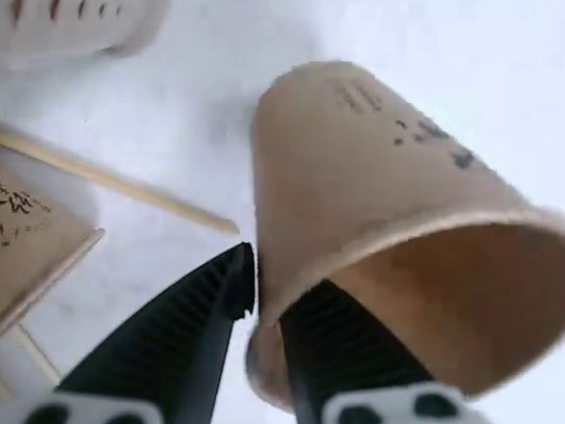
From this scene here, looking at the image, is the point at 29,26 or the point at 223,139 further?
the point at 223,139

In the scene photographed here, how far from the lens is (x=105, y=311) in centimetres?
24.3

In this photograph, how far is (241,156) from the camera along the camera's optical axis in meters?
0.208

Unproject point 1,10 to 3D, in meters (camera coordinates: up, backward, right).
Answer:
(0.036, -0.084, -0.050)

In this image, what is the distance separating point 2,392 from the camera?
0.263 m

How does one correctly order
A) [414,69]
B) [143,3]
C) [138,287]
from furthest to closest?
[138,287]
[414,69]
[143,3]

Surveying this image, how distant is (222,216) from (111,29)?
0.099 m

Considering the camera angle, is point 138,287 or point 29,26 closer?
point 29,26

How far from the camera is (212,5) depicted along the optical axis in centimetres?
18.3

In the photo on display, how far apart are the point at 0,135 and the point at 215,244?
0.105m

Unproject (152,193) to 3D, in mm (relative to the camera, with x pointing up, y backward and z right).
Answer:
(8, -216, -60)

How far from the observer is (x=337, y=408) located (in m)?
0.077

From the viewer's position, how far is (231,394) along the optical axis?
0.265 meters

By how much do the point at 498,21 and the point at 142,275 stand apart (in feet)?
0.637

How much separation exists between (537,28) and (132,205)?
18.8 cm

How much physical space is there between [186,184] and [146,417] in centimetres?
14.8

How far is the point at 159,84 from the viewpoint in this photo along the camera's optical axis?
0.196 meters

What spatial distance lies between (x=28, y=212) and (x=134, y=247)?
0.051 metres

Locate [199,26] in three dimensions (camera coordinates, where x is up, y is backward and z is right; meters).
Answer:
(0.074, -0.186, -0.033)

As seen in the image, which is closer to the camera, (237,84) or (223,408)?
(237,84)

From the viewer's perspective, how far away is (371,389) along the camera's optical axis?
0.085m

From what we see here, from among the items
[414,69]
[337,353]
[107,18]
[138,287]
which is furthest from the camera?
[138,287]

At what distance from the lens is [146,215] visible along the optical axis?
8.70 inches
